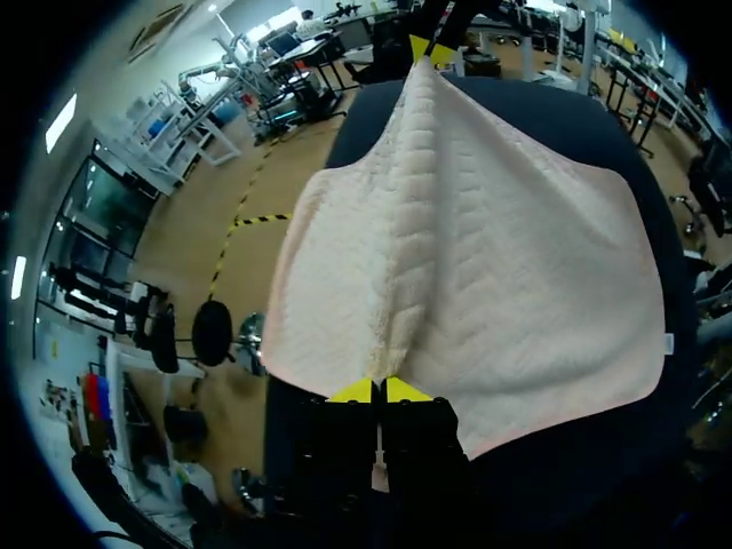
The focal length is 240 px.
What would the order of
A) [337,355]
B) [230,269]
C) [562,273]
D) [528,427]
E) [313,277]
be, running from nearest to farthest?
[528,427] → [562,273] → [337,355] → [313,277] → [230,269]

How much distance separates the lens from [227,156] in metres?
1.994

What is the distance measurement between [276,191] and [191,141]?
5.891ft

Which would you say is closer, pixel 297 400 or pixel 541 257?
pixel 541 257

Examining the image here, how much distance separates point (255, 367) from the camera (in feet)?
3.539

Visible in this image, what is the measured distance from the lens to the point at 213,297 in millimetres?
1401

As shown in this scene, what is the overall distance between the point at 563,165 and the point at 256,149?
244.6 cm

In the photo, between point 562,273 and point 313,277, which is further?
point 313,277

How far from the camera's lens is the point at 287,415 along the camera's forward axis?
0.853ft

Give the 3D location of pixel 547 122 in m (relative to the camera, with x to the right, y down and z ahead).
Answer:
(0.319, -0.297, 0.288)

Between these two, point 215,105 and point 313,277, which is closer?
point 313,277

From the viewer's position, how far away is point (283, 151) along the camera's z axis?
1.693 meters

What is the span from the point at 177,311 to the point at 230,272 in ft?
2.486

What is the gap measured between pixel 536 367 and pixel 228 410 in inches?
60.56

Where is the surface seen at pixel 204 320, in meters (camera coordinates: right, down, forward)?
(-0.780, 0.173, 0.897)

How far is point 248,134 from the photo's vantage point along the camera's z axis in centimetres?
210.8

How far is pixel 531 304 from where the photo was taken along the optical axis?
176 mm

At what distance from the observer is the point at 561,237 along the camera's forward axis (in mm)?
188

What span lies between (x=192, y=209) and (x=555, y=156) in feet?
9.283

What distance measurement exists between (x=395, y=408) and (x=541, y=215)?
226mm

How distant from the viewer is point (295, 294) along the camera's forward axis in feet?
1.004

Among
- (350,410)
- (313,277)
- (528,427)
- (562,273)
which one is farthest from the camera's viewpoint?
(313,277)

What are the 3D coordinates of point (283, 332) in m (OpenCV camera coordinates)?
(-0.116, 0.062, 0.286)
